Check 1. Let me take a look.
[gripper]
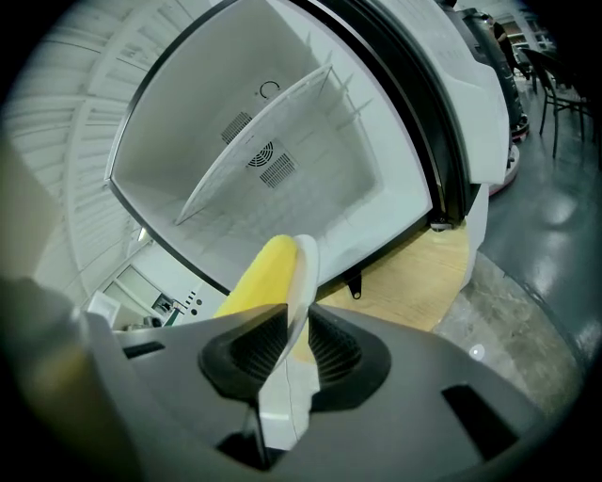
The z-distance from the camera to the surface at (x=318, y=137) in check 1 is thirty centimetres.
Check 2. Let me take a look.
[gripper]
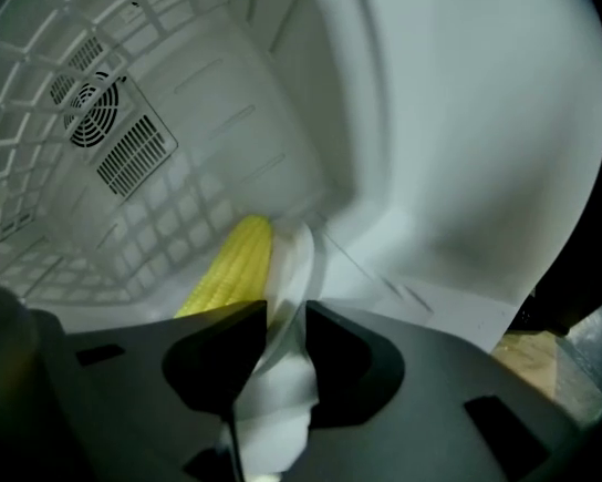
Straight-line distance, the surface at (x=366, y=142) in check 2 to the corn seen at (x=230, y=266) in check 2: fourteen centimetres.
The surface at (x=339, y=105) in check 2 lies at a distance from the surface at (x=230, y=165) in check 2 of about twelve centimetres.
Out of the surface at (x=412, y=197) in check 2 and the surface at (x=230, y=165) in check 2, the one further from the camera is the surface at (x=230, y=165) in check 2.
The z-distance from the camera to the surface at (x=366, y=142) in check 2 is ten centimetres.
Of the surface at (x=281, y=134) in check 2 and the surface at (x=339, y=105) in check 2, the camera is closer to the surface at (x=339, y=105) in check 2.
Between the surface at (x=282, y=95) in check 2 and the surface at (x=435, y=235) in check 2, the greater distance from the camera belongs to the surface at (x=282, y=95) in check 2.
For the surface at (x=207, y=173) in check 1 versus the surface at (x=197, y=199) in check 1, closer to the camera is the surface at (x=207, y=173) in check 1.
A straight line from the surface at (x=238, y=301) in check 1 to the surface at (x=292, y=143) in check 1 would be thirty-five centimetres long.
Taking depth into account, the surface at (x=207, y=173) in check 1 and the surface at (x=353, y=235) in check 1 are twenty-seven centimetres apart.
